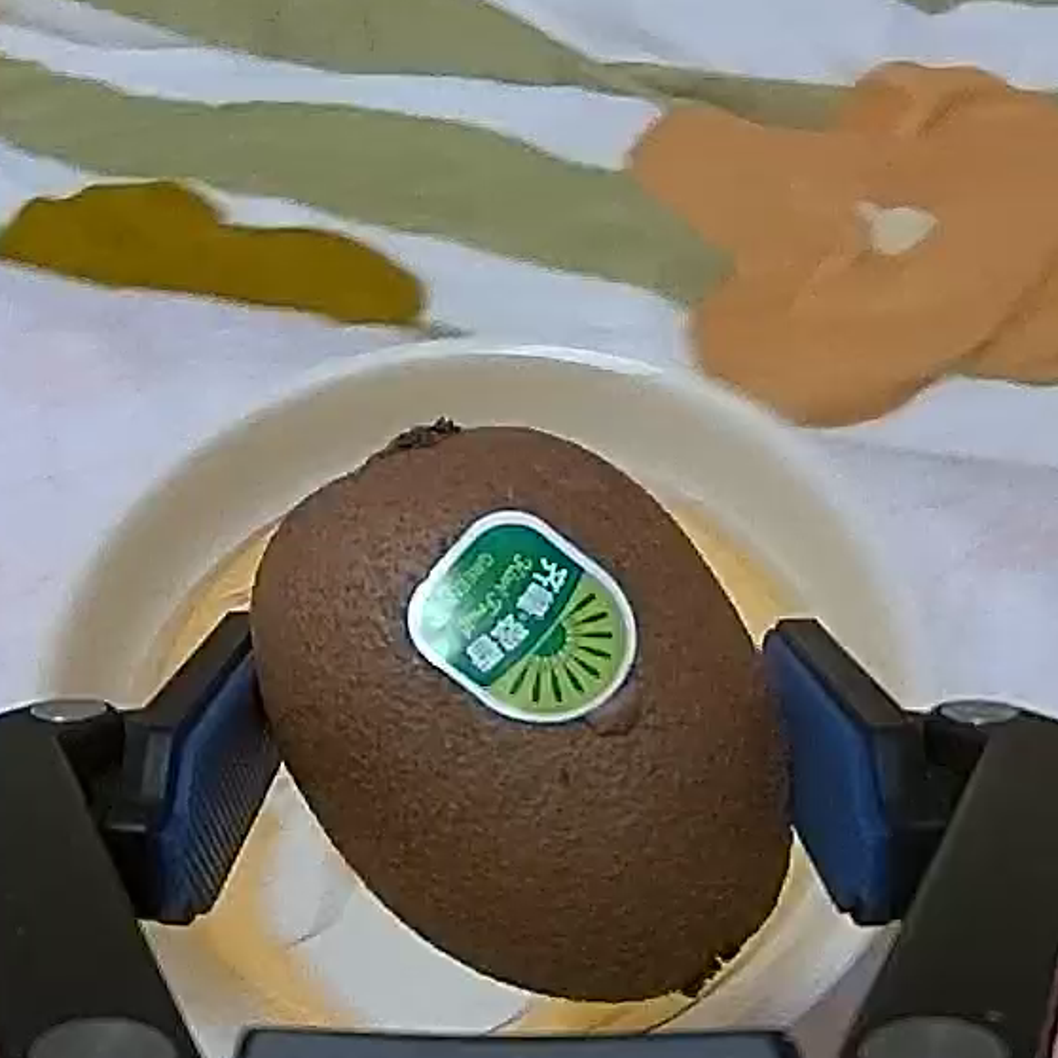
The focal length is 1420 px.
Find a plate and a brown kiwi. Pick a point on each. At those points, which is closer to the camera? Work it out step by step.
Plate: at (296, 947), depth ≈ 27.9 cm
Brown kiwi: at (611, 852), depth ≈ 11.3 cm
Depths: 11.3 < 27.9
Closer to the camera: brown kiwi
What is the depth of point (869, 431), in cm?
62.5
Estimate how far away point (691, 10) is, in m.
0.800
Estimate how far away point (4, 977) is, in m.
0.064
